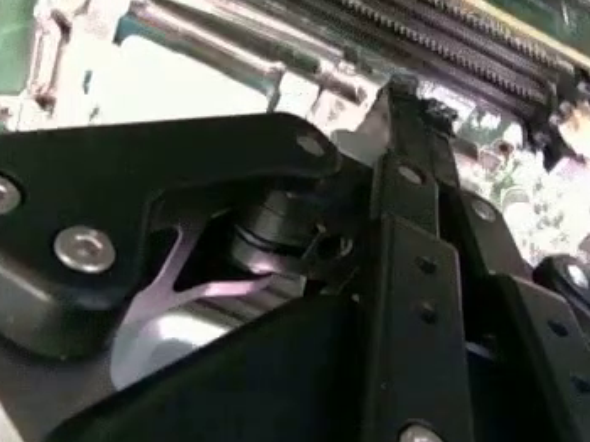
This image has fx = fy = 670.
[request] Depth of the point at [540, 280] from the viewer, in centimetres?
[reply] The camera is 11.6 cm from the point at [540, 280].
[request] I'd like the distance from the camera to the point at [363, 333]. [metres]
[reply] I'd estimate 0.077 m.
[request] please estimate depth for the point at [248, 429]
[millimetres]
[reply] About 68 mm from the camera.
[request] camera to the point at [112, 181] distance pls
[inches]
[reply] Roughly 3.4 in from the viewpoint.
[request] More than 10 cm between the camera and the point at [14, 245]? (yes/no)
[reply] No
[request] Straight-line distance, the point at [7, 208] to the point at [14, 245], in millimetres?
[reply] It comes to 6 mm.
